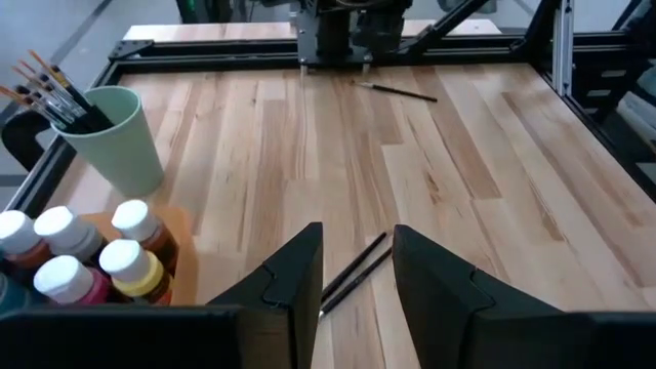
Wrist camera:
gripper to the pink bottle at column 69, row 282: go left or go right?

left

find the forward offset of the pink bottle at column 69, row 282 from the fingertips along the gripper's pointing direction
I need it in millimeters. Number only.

88

